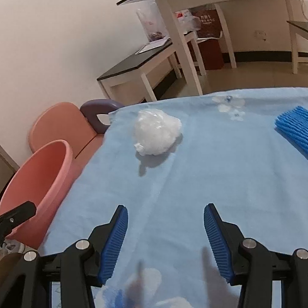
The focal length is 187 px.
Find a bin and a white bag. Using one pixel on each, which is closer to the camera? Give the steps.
Bin: pixel (41, 174), depth ≈ 37.1 cm
White bag: pixel (157, 132), depth ≈ 21.8 cm
Depths: 21.8 < 37.1
Closer to the camera: white bag
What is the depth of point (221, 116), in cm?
25.2
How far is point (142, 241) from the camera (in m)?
0.172
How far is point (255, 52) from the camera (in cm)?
138.6
